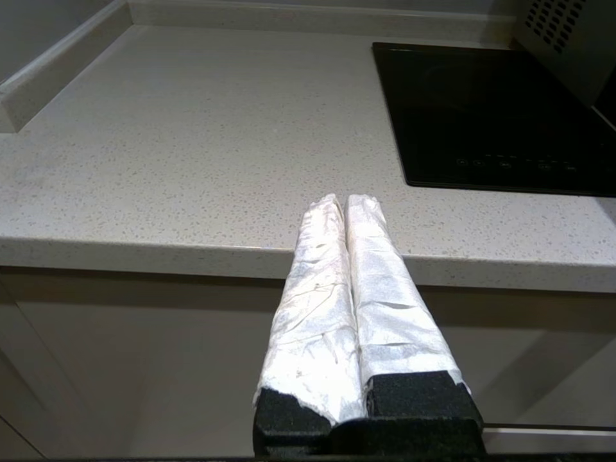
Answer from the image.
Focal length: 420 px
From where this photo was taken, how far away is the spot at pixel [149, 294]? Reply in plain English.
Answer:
Along the camera's viewing axis, the spot at pixel [149, 294] is 45.7cm out.
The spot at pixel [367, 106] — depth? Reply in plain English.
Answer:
The distance between the lens and the spot at pixel [367, 106] is 59.5cm.
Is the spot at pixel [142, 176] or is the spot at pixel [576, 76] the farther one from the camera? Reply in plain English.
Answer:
From the camera's viewpoint, the farther of the spot at pixel [142, 176] and the spot at pixel [576, 76] is the spot at pixel [576, 76].
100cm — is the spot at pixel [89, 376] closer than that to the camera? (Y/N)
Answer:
Y
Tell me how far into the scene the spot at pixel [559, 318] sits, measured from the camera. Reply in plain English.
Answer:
The photo places the spot at pixel [559, 318] at a depth of 47.9cm.
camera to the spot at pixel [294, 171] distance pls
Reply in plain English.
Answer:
Seen from the camera, the spot at pixel [294, 171] lies at a depth of 46.7cm.
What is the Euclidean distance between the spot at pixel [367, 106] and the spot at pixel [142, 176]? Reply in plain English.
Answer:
Between the spot at pixel [367, 106] and the spot at pixel [142, 176], the distance is 32.5cm.
